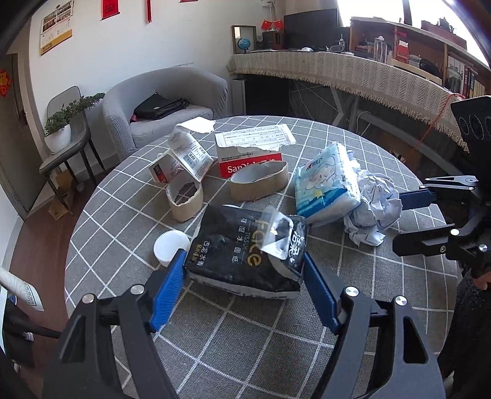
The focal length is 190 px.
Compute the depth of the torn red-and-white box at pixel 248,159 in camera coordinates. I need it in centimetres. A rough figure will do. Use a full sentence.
Relative to the camera, the torn red-and-white box at pixel 248,159 sits at a depth of 21 cm.
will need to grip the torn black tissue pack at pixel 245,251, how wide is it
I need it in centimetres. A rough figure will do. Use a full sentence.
The real-world width of the torn black tissue pack at pixel 245,251 is close to 7 cm.
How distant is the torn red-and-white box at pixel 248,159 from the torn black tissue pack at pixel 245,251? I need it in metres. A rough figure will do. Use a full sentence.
Going straight from the torn black tissue pack at pixel 245,251 to the torn red-and-white box at pixel 248,159 covers 0.13 m.
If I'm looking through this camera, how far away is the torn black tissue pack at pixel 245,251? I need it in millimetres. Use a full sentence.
The torn black tissue pack at pixel 245,251 lies at roughly 107 mm from the camera.
